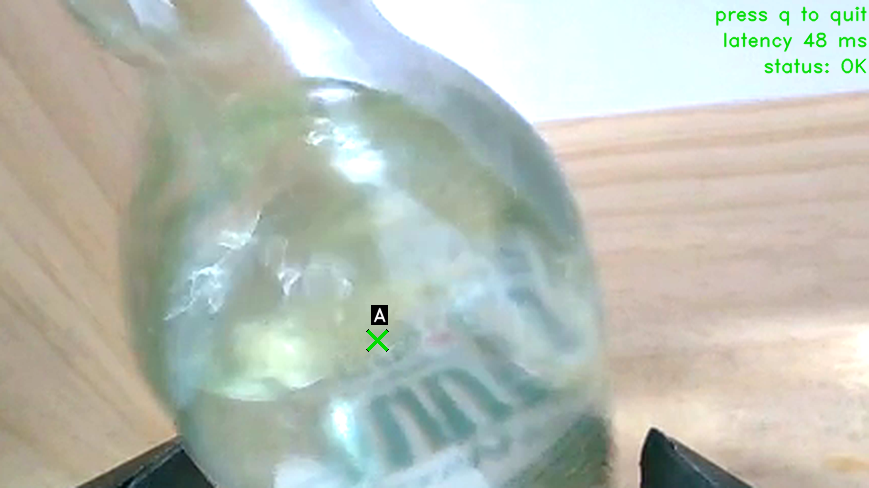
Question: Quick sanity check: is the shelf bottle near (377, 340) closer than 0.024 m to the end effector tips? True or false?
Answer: False.

